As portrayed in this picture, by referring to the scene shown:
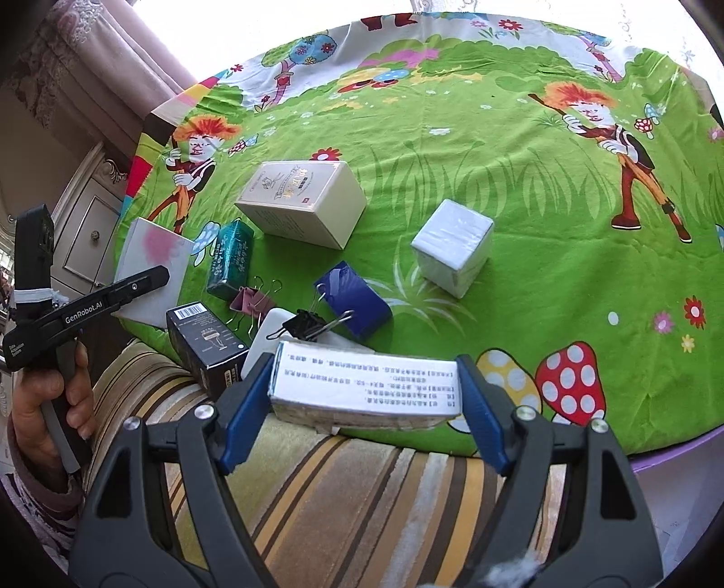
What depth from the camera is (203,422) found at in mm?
64

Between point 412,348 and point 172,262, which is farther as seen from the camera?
point 172,262

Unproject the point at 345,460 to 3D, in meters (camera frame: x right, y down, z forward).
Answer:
(-0.011, 0.100, 0.132)

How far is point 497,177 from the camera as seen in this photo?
206 mm

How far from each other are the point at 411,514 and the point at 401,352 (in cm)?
10.3

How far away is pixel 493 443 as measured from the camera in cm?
6.7

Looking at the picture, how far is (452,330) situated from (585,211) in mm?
152

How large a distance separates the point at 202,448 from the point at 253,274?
0.678ft

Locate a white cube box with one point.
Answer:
(453,247)

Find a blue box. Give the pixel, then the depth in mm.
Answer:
[355,301], 174 mm

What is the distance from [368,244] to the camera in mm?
218

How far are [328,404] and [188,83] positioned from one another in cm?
78.6

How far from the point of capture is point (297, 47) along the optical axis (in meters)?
0.412

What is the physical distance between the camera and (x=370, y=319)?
0.558ft

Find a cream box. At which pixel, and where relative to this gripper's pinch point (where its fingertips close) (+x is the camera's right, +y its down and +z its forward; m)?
(303,204), offset (-0.045, -0.090, 0.058)

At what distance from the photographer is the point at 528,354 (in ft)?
0.490

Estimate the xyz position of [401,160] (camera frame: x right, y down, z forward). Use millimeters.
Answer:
(33, -114, 245)

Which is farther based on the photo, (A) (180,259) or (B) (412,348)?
(A) (180,259)

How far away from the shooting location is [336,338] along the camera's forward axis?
0.178 meters

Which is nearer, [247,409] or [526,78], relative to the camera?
[247,409]
